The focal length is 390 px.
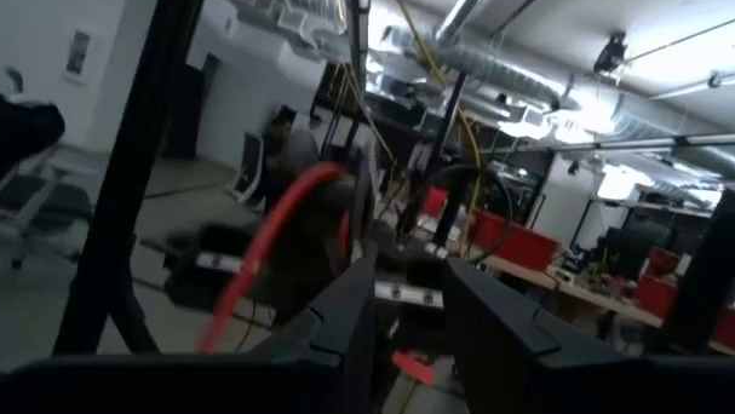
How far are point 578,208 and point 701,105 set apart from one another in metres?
1.825

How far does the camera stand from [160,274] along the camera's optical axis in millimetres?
2662

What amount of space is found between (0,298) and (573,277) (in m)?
2.980

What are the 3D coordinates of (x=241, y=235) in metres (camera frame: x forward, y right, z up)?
(0.282, -0.090, -0.020)

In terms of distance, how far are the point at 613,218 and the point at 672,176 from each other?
2.780 feet

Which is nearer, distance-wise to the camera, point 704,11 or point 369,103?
point 704,11

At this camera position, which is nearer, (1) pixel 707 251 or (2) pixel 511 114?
(1) pixel 707 251

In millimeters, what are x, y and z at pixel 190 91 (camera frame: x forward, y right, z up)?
(5666, -2546, 1665)

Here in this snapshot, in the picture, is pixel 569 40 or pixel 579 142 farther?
pixel 579 142

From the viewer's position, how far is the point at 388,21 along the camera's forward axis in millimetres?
3963

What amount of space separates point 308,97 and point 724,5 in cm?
431.9

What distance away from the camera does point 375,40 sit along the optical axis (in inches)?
168.10

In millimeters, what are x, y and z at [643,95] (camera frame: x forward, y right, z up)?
(3929, 2801, 1137)

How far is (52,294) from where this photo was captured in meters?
2.026

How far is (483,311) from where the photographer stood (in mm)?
75

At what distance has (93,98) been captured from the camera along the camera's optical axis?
3.959 m

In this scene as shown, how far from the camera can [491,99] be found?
4.963 meters

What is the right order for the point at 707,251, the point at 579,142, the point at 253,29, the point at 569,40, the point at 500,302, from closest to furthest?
the point at 500,302, the point at 707,251, the point at 569,40, the point at 579,142, the point at 253,29

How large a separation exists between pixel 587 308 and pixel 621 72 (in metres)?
2.563

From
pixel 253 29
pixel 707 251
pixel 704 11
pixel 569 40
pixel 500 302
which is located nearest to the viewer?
pixel 500 302

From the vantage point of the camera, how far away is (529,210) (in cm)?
533.0

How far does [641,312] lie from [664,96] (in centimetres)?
282.3

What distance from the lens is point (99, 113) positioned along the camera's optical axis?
13.295 feet
